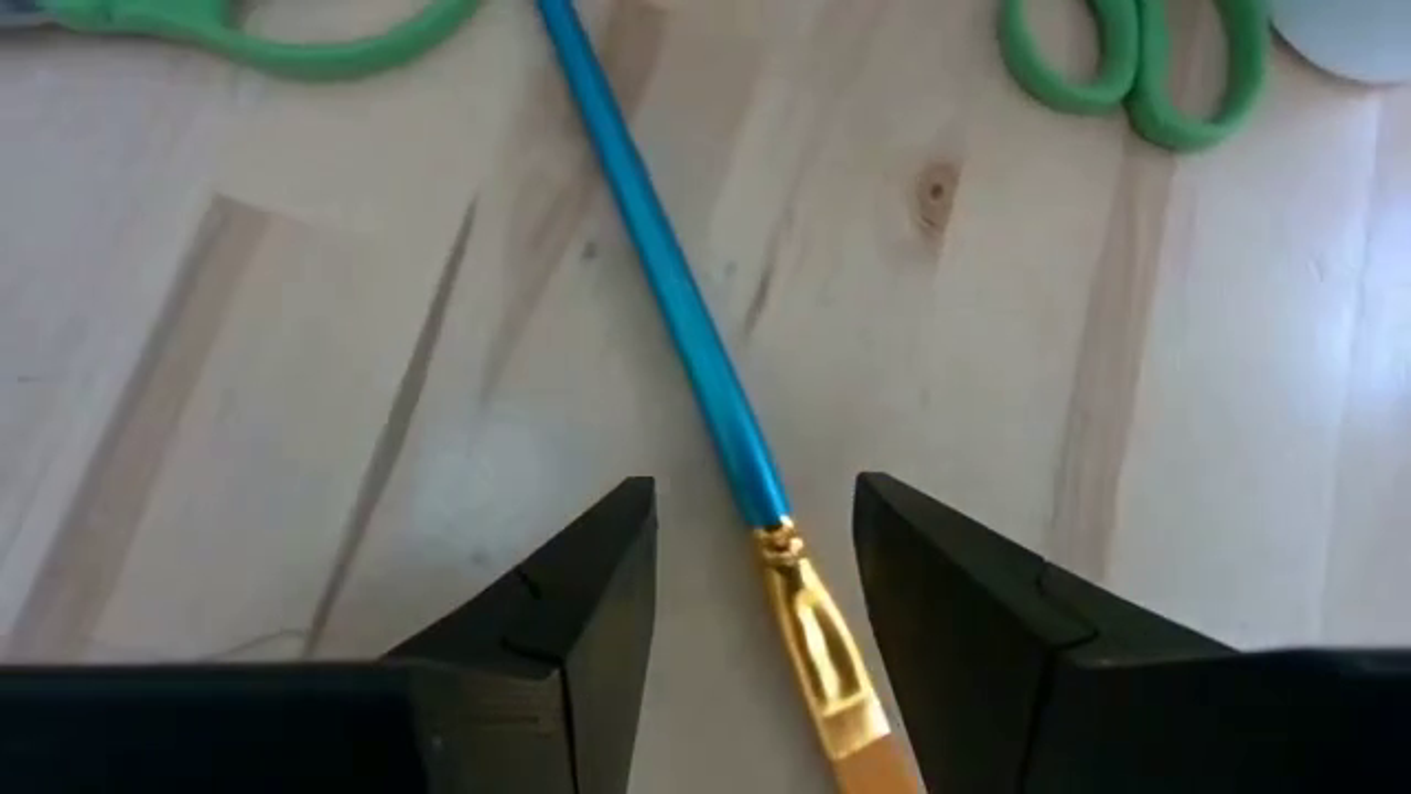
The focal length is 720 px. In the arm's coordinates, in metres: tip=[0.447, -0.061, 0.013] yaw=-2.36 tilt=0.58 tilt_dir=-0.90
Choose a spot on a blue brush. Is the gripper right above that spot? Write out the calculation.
Blue brush: pixel (660, 279)
Where the gripper would land: (754, 525)
Error right in the picture: about -0.016 m
Error up in the picture: about 0.043 m
Picture right, in the arm's axes = (cos(yaw), sin(yaw)) = (cos(-2.36), sin(-2.36)) = (-0.710, -0.704)
Picture up, in the arm's axes = (-sin(yaw), cos(yaw)) = (0.704, -0.710)
Move = error right * picture right + error up * picture up = -0.016 * (-0.710, -0.704) + 0.043 * (0.704, -0.710) = (0.042, -0.019) m
Target = tip + move = (0.447, -0.061) + (0.042, -0.019) = (0.489, -0.080) m
Length of the move = sqrt(0.042^2 + (-0.019)^2) = 0.046 m
Lined up (within 0.02 m)? 0.046 >= 0.02, so no
